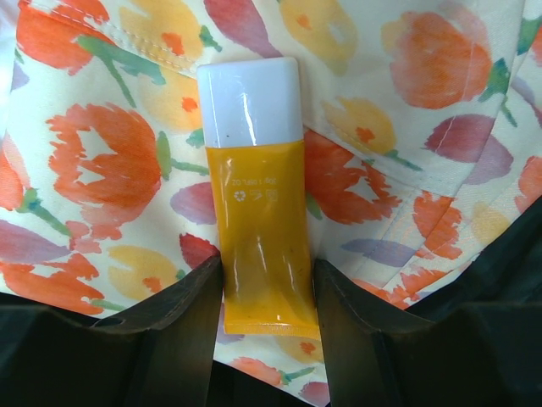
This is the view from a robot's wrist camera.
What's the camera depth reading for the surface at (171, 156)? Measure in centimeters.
11.9
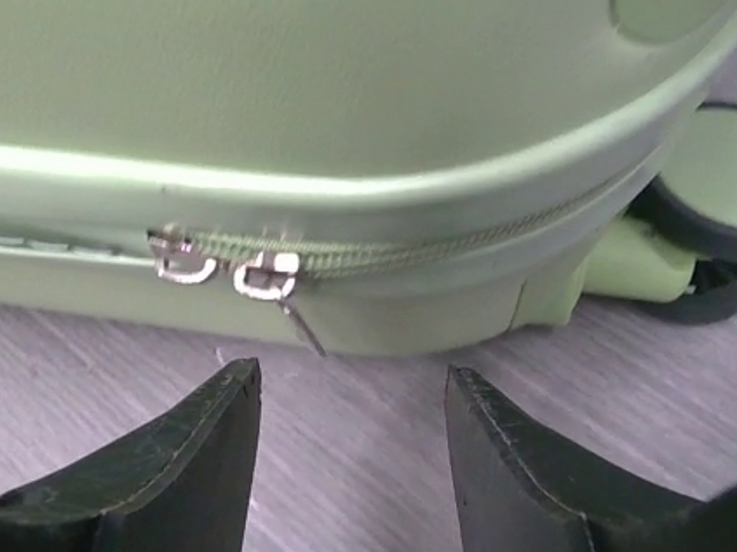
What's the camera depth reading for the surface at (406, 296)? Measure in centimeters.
13.5
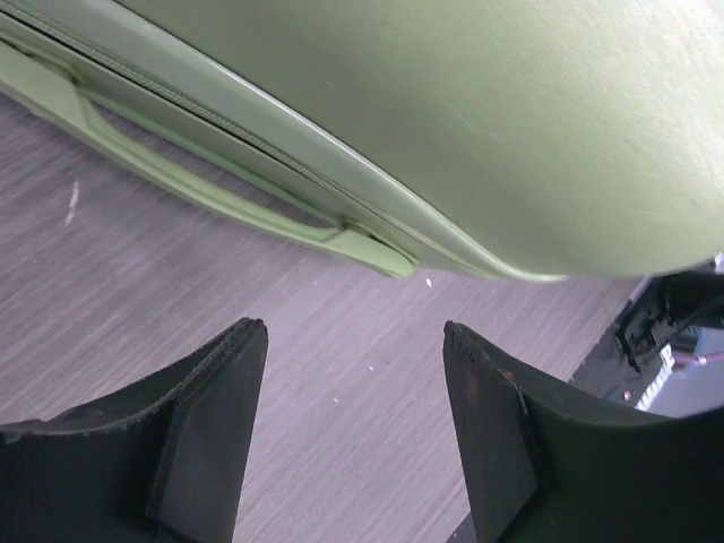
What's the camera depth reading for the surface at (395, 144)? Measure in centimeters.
13.2
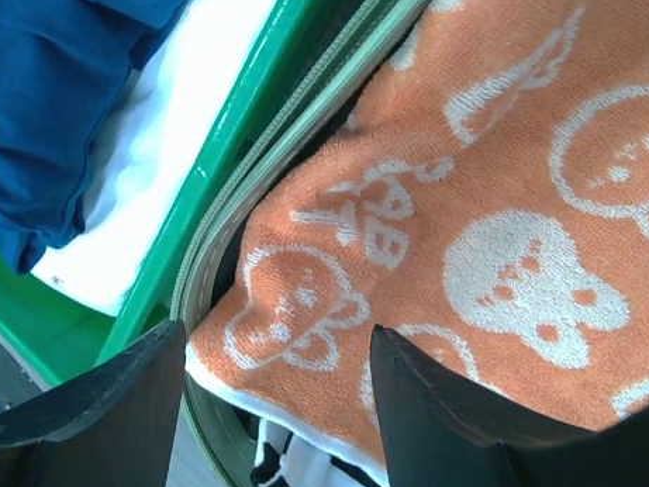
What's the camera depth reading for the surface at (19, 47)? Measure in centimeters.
19.5
